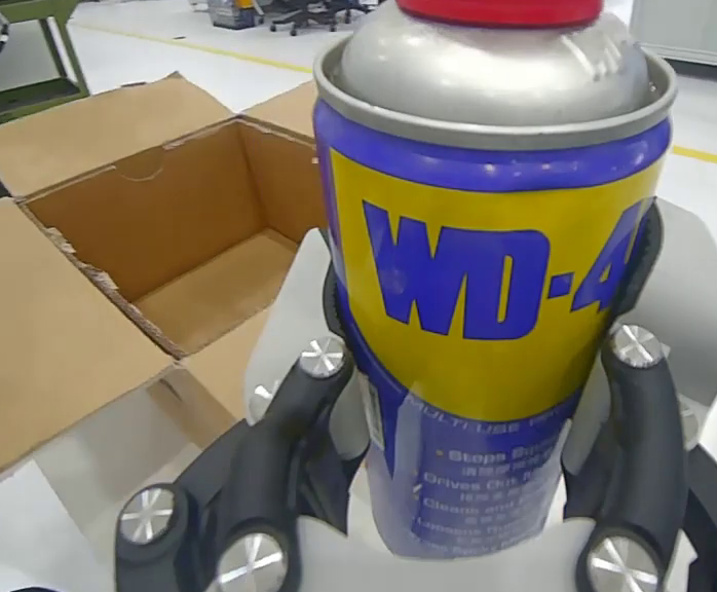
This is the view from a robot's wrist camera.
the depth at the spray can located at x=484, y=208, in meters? It's about 0.067 m away.
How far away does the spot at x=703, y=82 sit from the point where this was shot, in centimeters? About 270.2 cm from the camera.
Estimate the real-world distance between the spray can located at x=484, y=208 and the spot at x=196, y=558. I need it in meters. Best guess: 0.065 m.
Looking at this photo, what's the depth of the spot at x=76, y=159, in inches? Roughly 20.3 in from the viewpoint.
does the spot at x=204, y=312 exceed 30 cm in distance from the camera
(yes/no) Yes.
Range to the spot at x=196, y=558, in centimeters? Its depth is about 7.9 cm.
